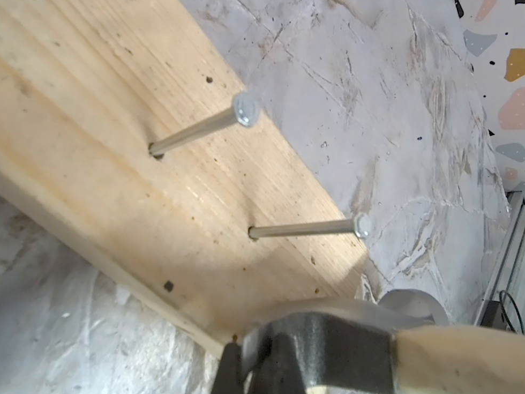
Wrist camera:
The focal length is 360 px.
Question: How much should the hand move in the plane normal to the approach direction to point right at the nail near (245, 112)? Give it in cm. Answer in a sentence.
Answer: Shift 0.1 centimetres right and 6.1 centimetres up.

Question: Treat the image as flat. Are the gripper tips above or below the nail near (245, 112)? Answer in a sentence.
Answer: The gripper tips appear below the nail near (245, 112) in the image.

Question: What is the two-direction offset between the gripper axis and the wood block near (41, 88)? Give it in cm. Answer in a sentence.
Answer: I'd say 5.2 centimetres left and 6.0 centimetres up.

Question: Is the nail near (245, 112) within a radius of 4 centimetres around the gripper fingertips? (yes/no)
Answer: No

